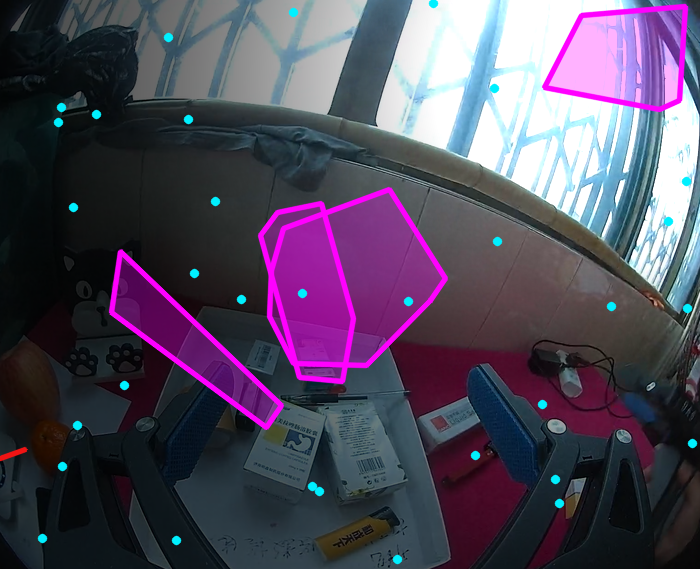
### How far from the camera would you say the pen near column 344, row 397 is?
28.7 centimeters

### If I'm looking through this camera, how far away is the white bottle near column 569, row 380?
41.5 centimeters

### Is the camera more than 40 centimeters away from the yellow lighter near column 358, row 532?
No

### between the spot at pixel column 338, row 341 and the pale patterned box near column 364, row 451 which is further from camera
The spot at pixel column 338, row 341

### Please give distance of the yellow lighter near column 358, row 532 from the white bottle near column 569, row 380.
49.9 centimeters

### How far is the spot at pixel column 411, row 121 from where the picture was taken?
48.3 centimeters

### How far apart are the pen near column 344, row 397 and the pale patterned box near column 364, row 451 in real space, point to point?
7.1 centimeters

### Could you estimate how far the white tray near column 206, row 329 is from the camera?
32.9 centimeters

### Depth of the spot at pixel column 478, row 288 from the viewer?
42.7 centimeters

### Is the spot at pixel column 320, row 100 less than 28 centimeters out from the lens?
No

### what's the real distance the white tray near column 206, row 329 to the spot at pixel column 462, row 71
65.9 centimeters

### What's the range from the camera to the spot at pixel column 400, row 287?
40.8 centimeters

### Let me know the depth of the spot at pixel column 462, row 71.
42.8 centimeters

